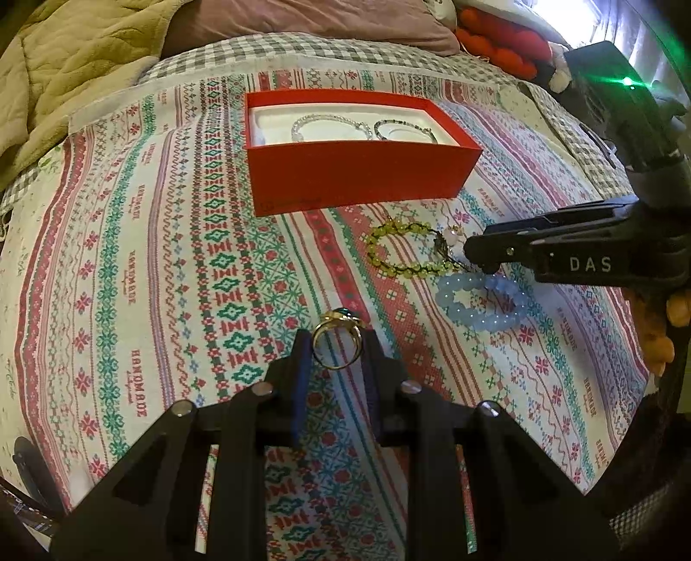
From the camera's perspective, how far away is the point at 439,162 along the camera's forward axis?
0.176 meters

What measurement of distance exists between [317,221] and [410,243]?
0.067 meters

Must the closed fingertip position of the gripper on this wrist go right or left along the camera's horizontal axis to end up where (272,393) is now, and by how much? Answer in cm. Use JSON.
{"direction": "left", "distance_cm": 1.8}

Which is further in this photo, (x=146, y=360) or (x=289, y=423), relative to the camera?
(x=146, y=360)

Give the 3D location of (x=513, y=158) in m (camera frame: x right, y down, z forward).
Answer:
(0.246, -0.158, 0.280)

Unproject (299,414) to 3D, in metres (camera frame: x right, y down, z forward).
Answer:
(-0.010, 0.042, 0.070)

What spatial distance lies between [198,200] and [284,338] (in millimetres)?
123

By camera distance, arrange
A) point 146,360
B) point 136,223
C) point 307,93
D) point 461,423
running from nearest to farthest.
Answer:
point 461,423 < point 146,360 < point 136,223 < point 307,93

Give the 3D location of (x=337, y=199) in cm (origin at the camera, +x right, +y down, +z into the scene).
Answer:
(0.2, -5.3, 18.6)

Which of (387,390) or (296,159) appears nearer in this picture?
(387,390)

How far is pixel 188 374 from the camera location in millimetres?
119

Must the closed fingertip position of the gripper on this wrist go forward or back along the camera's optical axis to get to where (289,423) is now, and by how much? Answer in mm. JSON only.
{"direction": "back", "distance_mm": 66}

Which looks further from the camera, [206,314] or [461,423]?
[206,314]

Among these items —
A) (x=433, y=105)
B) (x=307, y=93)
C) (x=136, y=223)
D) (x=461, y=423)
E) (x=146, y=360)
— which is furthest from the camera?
(x=433, y=105)

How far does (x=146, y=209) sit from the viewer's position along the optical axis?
0.165 metres

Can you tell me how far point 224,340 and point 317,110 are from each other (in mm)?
191

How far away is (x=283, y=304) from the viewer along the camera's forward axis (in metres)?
0.147

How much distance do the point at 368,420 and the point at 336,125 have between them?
0.680 ft

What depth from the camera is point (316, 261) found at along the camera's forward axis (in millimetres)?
164

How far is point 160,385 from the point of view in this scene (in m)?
0.113

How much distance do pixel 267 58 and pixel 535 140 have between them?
0.464 metres

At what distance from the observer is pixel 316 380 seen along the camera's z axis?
5.06 inches

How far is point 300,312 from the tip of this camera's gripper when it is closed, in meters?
0.028

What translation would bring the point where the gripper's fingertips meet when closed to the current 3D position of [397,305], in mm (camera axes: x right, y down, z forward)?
(38, -15, 27)

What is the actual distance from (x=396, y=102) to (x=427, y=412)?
255mm

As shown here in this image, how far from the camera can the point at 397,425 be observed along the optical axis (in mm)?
63

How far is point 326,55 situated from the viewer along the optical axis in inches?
12.44
